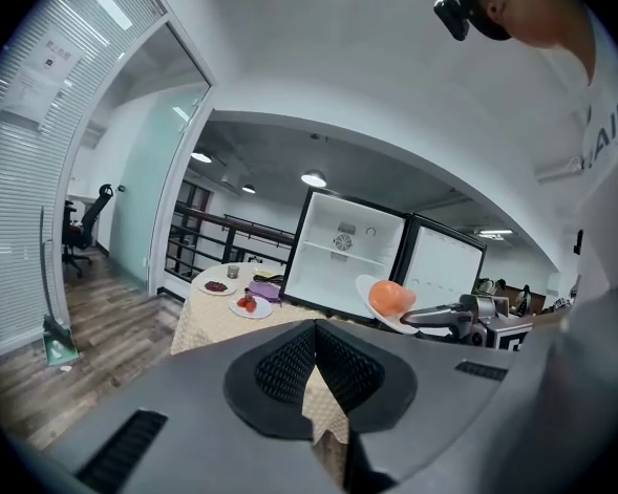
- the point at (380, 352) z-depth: 6.2 centimetres.
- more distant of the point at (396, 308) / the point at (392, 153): The point at (392, 153).
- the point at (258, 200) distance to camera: 484.6 centimetres.
